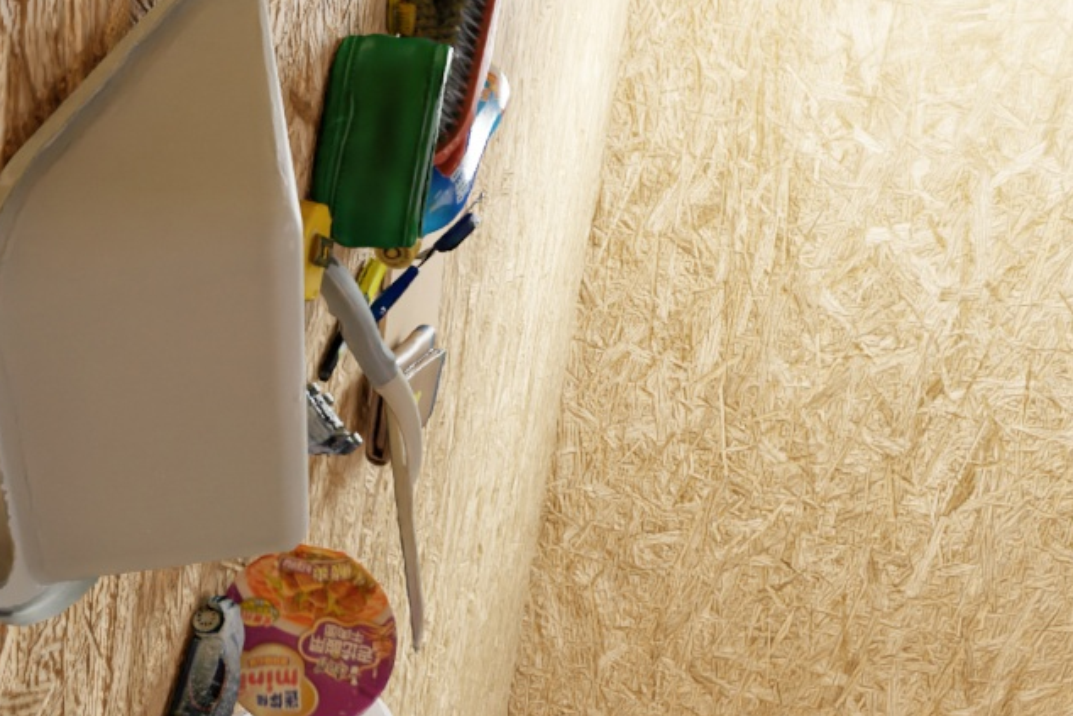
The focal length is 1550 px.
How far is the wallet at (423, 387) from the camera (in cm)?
123.4
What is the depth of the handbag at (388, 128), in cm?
96.4
